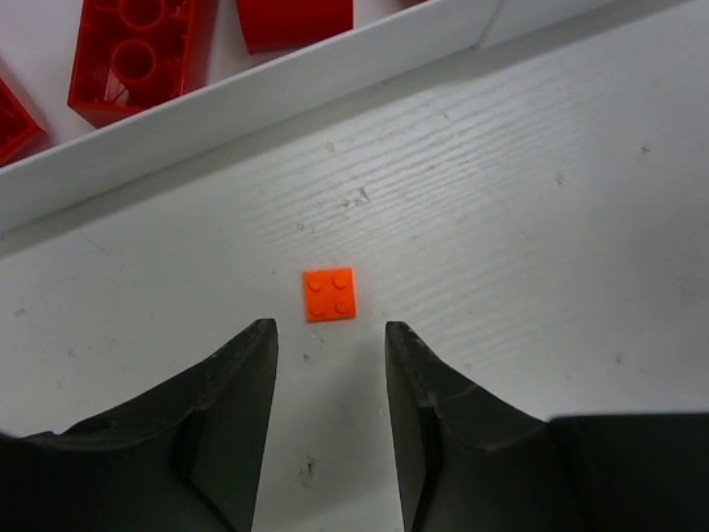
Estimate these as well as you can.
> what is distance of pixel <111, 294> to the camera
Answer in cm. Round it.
Approximately 16cm.
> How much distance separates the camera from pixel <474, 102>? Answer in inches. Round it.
7in, roughly.
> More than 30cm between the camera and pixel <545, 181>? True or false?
False
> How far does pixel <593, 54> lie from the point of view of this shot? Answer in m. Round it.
Looks like 0.18m.
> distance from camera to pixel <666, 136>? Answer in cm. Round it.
I'd estimate 18cm.
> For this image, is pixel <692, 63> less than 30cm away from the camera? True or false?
True
